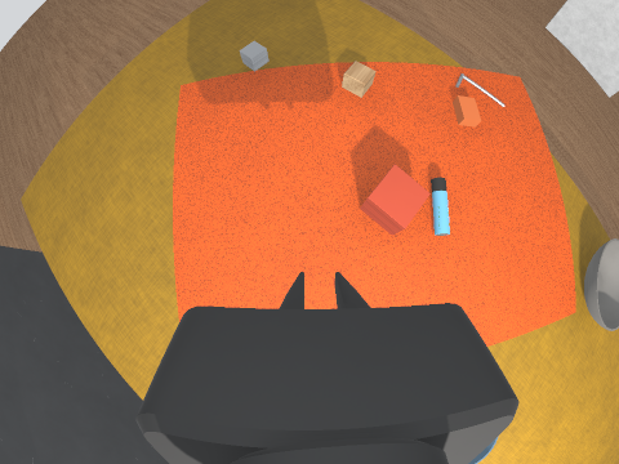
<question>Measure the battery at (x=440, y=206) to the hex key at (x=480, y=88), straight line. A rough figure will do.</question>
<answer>Approx. 0.22 m.</answer>
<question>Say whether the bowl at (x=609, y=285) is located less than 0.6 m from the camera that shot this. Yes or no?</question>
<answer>Yes.</answer>
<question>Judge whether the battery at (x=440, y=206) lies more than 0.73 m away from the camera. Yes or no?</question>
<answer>No.</answer>
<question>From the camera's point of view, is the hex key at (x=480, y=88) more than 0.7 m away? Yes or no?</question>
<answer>No.</answer>
